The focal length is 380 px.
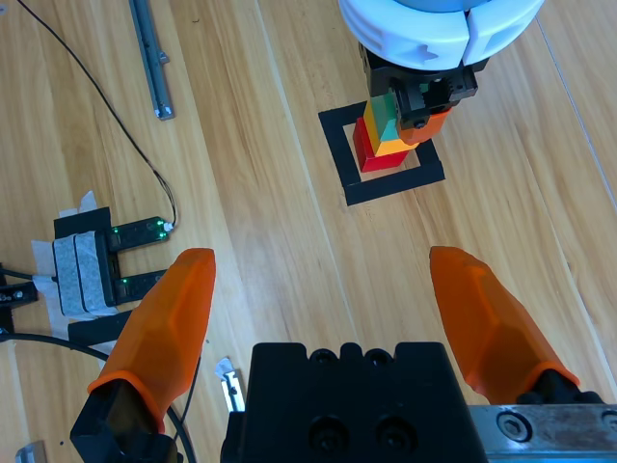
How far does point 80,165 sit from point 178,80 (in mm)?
132

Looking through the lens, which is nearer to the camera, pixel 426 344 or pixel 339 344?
pixel 426 344

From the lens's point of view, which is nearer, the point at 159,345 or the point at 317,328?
the point at 159,345

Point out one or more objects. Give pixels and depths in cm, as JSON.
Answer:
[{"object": "metal rail", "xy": [148, 57], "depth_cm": 38.2}]

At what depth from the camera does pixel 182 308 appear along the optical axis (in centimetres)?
10.8

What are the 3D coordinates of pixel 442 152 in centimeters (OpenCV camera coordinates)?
(13.5, -8.8, 38.1)

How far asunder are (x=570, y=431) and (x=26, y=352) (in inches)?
16.92

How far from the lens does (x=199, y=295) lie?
0.120 meters

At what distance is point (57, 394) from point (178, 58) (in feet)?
1.156

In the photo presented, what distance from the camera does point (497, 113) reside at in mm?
387

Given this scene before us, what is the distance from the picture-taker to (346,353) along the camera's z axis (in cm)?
8.4

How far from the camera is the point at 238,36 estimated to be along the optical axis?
15.70 inches

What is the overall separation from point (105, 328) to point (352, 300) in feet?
0.770

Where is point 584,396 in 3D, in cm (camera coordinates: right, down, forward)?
(6.2, 3.6, 8.4)

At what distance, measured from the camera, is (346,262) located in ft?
1.201

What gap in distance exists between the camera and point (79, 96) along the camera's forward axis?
390mm

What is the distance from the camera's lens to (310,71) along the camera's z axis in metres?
0.393

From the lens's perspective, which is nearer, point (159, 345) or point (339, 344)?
point (159, 345)
